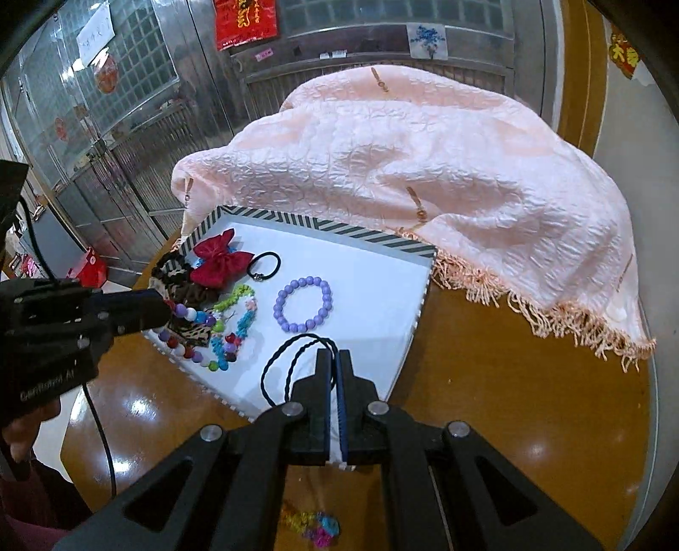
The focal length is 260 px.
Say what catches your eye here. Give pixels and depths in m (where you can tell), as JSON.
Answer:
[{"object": "multicoloured bead bracelet", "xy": [200, 339]}, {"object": "red bow", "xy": [219, 260], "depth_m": 0.314}, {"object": "purple bead bracelet", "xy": [304, 302]}, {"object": "crumpled pink fringed cloth", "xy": [425, 169], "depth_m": 0.260}]

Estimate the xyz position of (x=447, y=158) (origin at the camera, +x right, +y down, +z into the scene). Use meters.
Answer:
(0.131, -0.145, 0.240)

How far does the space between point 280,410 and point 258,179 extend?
1.083ft

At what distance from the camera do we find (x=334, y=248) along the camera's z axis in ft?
1.054

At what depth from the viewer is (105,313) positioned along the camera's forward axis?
101mm

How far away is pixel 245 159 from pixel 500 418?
430 mm

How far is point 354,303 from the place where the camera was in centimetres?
27.3

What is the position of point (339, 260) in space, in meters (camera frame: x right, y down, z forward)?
(0.013, -0.034, 0.308)

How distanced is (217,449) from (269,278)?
0.264 metres

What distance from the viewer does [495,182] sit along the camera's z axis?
0.676 ft

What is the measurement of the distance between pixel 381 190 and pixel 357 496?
33.2cm

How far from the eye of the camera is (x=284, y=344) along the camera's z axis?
25.8 cm

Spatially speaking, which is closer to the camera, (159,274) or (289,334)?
(289,334)

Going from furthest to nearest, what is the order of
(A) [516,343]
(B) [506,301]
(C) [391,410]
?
(B) [506,301] → (A) [516,343] → (C) [391,410]

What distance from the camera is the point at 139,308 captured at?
124mm

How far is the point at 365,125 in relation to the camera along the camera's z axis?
323 mm

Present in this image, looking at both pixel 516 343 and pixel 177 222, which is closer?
pixel 516 343

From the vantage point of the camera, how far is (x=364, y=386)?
94 millimetres
